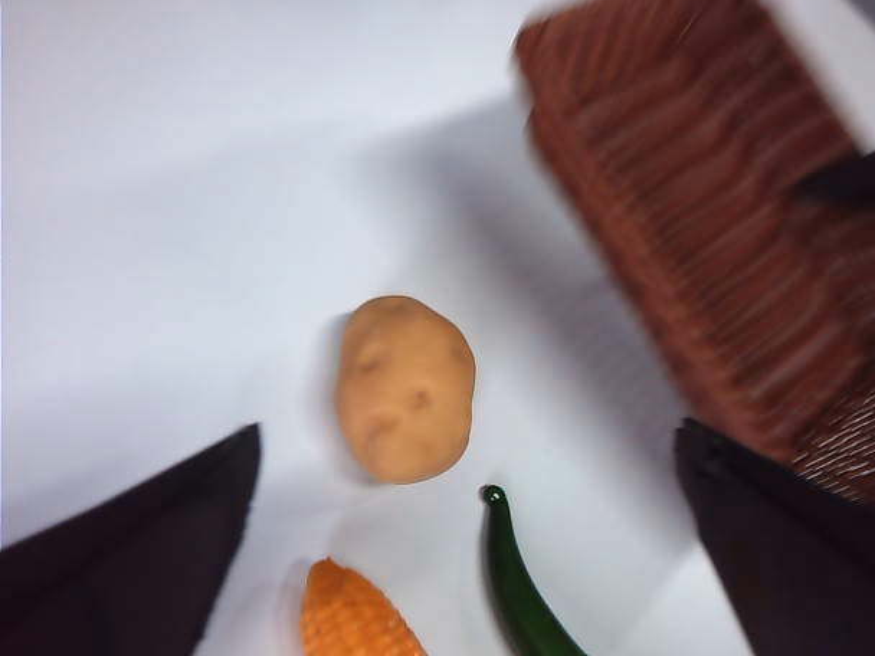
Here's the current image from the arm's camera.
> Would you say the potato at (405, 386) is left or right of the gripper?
Left for the potato at (405, 386).
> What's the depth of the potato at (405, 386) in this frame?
27.9 centimetres or so.
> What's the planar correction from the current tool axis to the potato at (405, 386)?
It's 2.8 centimetres to the left and 5.6 centimetres down.
